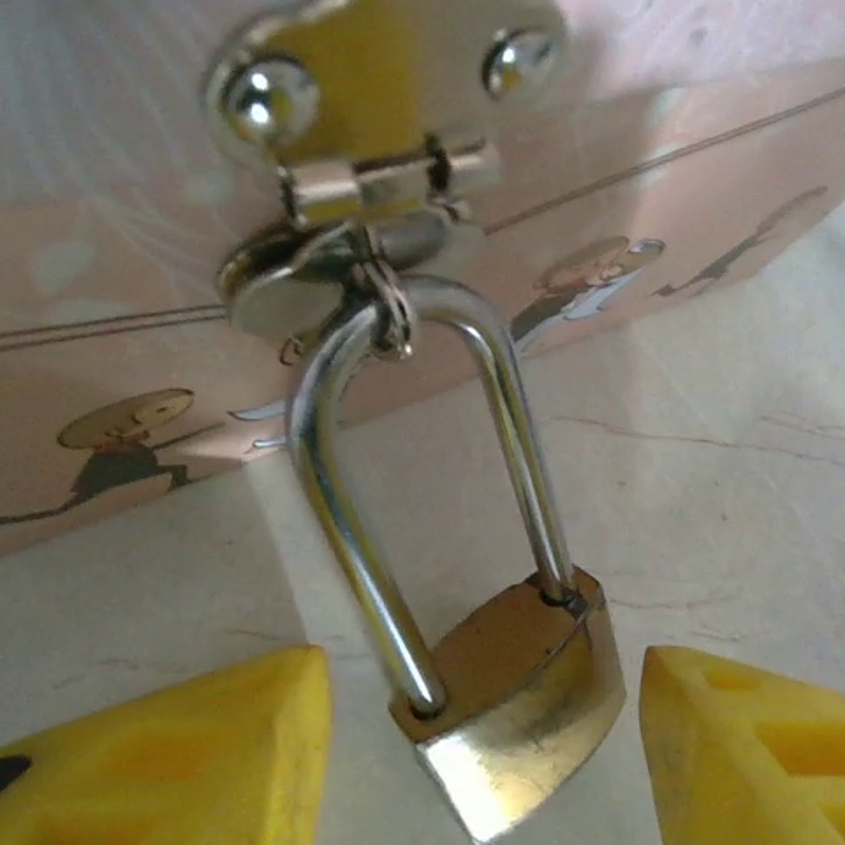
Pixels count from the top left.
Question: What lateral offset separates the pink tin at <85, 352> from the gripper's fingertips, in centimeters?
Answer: Left: 3.0 centimeters

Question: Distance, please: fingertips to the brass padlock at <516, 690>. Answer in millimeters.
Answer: Approx. 16 millimeters

